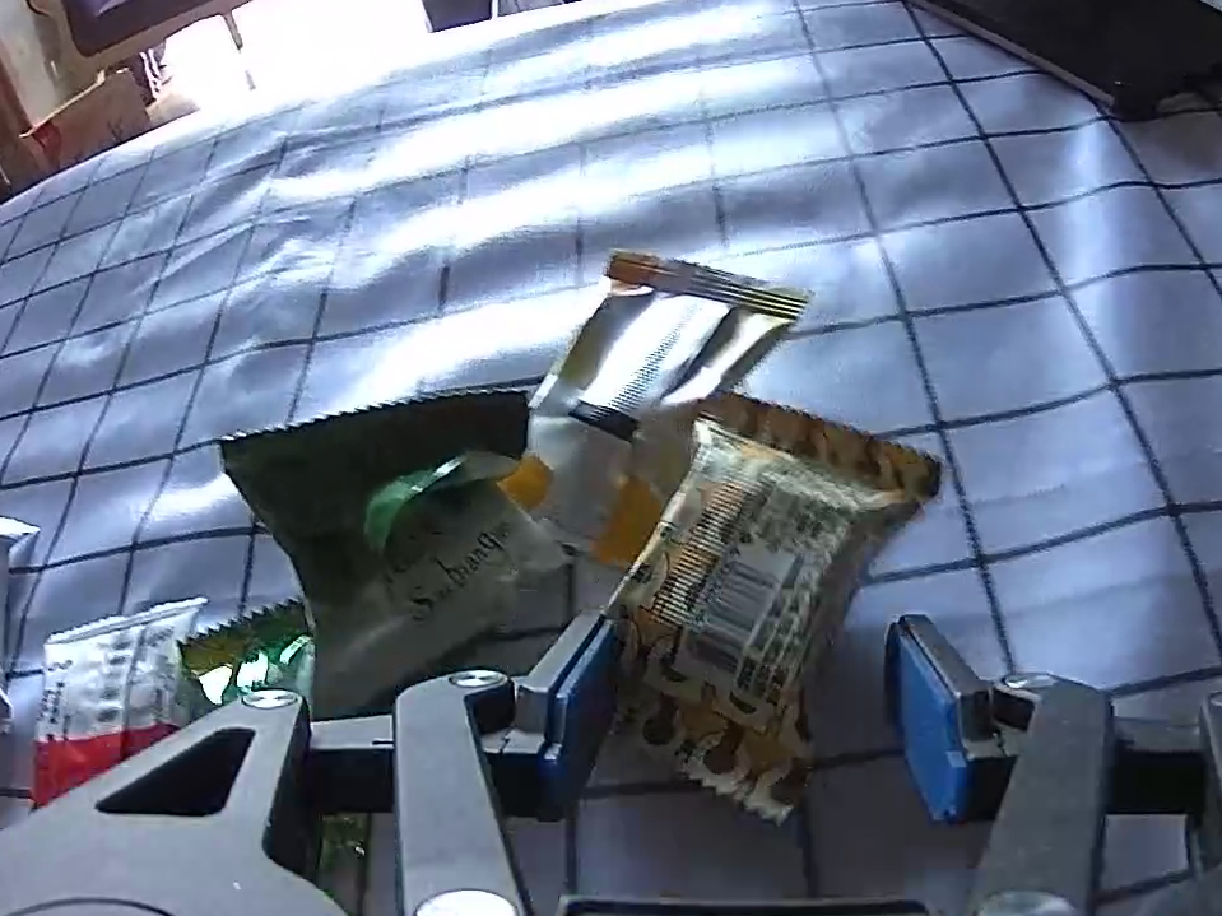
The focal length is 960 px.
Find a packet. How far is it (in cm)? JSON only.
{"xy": [788, 501], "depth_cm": 14.7}
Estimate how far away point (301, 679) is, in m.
0.168
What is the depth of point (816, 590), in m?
0.137
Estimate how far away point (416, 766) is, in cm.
7.6
